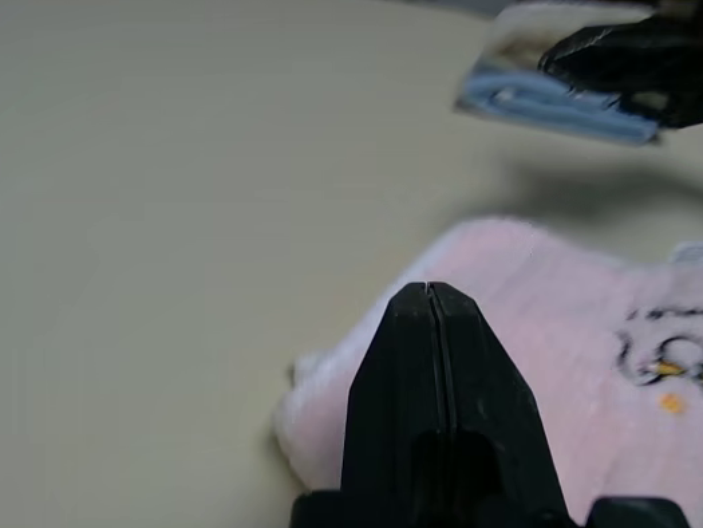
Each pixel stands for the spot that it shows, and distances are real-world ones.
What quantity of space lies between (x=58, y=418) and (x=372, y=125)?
0.303 meters

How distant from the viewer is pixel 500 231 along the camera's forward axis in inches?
9.99

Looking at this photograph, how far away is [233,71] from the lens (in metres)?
0.501

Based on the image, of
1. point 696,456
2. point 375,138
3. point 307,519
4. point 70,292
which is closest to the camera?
point 307,519

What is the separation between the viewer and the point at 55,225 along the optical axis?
296mm

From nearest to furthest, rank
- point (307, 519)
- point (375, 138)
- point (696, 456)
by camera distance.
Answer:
point (307, 519), point (696, 456), point (375, 138)

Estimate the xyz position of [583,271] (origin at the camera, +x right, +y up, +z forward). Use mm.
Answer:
(104, -3, 234)

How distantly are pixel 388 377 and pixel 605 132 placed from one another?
415 mm

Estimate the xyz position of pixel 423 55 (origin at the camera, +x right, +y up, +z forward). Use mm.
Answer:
(80, 230, 576)

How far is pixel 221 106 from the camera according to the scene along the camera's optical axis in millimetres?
437

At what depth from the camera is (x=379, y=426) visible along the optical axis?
7.7cm

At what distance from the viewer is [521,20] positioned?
42.8 cm

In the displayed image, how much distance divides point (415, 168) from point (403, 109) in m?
0.108

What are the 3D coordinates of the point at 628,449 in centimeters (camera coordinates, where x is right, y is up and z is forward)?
(8.6, -5.8, 16.3)

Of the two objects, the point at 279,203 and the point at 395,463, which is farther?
the point at 279,203

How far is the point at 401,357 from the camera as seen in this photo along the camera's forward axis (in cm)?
8.8

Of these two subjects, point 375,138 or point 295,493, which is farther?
point 375,138

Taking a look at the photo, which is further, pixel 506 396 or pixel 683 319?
pixel 683 319

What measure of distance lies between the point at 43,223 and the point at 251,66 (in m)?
0.286

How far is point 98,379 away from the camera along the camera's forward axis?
21.6cm

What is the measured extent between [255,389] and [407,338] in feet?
0.446

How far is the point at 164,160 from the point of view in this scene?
361mm

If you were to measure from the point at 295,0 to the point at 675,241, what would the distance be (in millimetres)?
626
